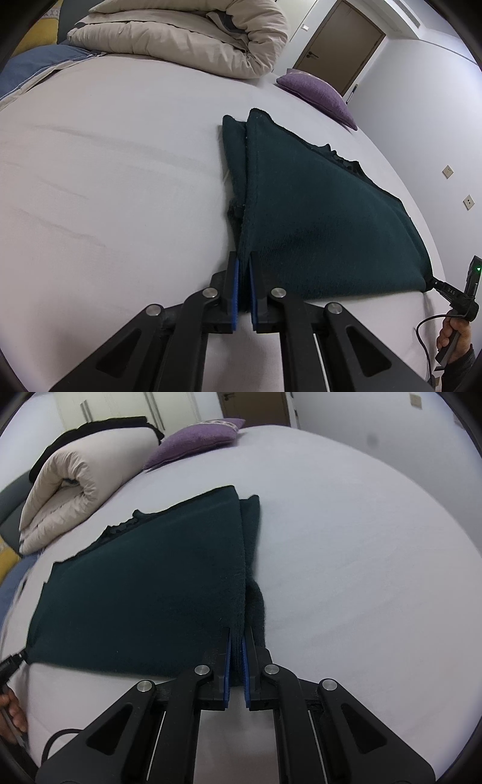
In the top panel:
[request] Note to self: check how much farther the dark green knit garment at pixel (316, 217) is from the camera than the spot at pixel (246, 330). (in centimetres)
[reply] around 7.2 cm
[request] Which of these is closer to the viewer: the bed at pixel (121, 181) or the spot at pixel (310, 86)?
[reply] the bed at pixel (121, 181)
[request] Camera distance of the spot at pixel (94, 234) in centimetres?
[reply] around 9.6 cm
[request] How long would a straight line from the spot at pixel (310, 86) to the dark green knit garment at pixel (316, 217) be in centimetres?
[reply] around 76.4 cm
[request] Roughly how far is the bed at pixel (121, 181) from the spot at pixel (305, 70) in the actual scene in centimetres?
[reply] around 314.7 cm
